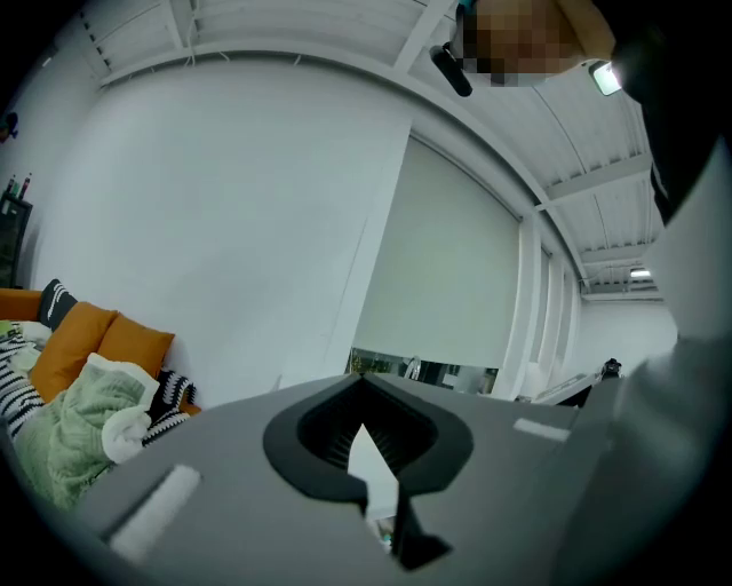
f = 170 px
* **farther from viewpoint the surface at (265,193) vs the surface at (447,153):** the surface at (447,153)
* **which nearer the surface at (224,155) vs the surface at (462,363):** the surface at (224,155)
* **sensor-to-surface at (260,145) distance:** 606 millimeters
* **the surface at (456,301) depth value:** 1089 millimeters
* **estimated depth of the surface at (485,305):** 1196 millimeters
